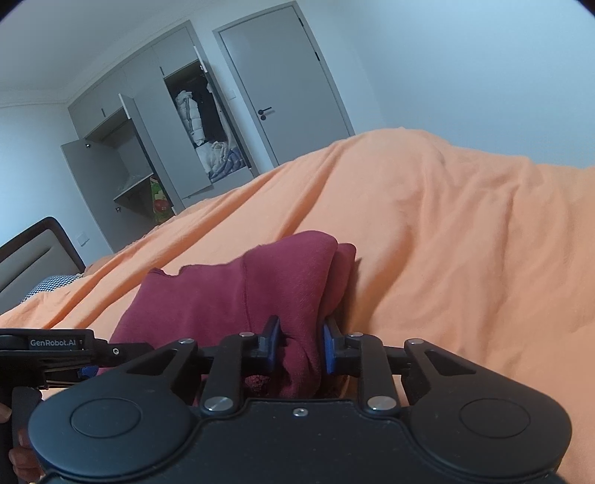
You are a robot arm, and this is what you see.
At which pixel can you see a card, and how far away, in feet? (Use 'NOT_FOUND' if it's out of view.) NOT_FOUND
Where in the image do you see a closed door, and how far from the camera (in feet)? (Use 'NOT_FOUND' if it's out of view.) [286, 82], 7.6 feet
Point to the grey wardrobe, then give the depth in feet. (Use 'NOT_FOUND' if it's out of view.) [167, 142], 7.9 feet
